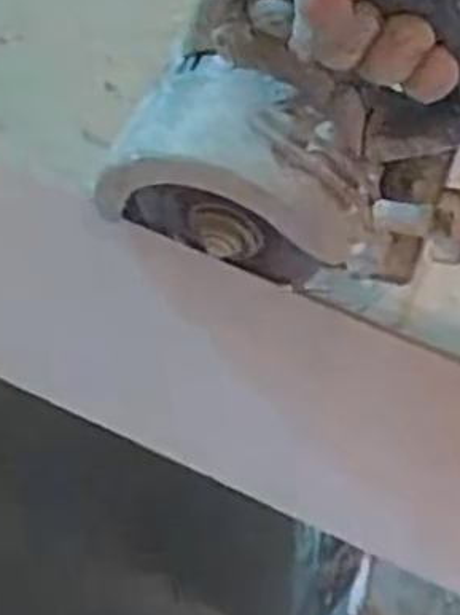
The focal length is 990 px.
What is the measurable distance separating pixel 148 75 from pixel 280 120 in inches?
27.36

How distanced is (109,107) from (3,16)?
16.2 cm

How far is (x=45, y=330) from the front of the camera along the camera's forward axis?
0.493 m

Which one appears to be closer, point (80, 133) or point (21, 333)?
point (21, 333)

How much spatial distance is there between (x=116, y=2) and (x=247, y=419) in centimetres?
72.4

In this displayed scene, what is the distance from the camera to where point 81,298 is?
486 millimetres

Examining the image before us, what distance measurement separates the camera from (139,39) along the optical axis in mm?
1082

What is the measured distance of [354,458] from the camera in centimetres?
50.1

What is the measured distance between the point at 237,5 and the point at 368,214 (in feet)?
0.337

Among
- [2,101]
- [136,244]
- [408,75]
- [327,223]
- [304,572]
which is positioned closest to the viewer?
[408,75]

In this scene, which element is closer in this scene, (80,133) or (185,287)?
(185,287)

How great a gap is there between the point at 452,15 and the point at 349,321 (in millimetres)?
162

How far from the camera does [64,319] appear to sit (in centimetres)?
49.1

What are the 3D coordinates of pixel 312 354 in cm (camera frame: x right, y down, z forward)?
(4.0, 2.2, 48.5)

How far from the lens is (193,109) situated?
1.356ft

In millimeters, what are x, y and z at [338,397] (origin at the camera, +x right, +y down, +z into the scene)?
(52, 43, 491)

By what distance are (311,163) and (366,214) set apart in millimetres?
33

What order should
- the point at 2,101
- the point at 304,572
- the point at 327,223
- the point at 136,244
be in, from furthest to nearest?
the point at 2,101, the point at 304,572, the point at 136,244, the point at 327,223

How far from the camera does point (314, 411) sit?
497 mm

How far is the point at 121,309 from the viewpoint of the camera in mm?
487

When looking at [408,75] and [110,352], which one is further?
[110,352]

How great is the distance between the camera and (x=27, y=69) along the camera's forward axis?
1048 mm

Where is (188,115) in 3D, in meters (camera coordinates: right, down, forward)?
(-0.017, -0.081, 0.413)
